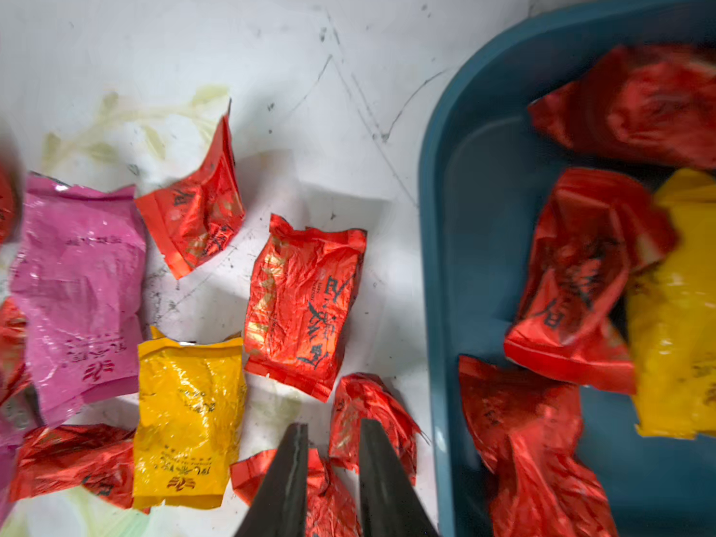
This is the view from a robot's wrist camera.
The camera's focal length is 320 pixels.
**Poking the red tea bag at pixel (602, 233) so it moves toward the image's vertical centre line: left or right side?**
right

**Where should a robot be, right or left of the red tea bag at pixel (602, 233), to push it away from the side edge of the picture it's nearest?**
right

